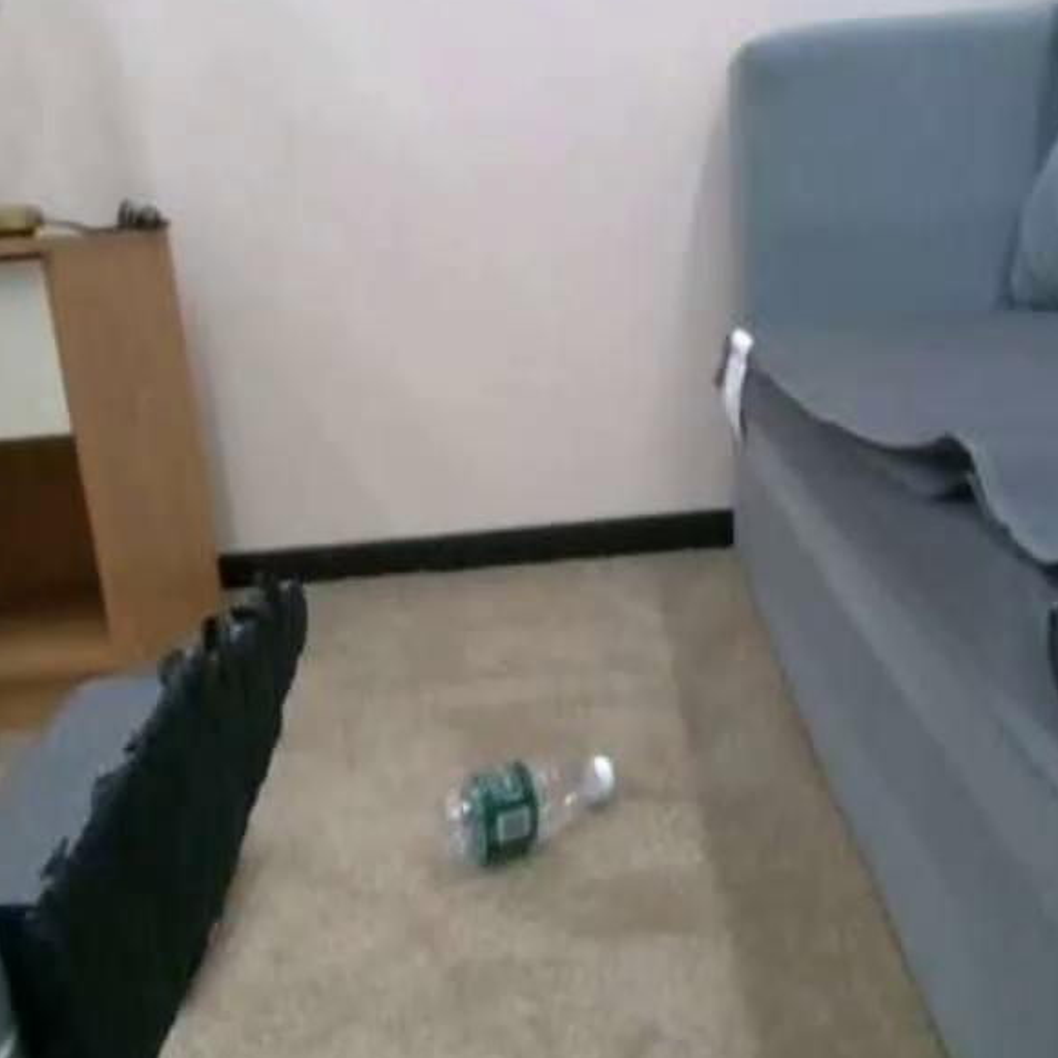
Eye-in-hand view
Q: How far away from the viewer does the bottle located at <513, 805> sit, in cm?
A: 82.8 cm
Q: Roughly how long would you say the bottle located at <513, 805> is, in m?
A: 0.176 m
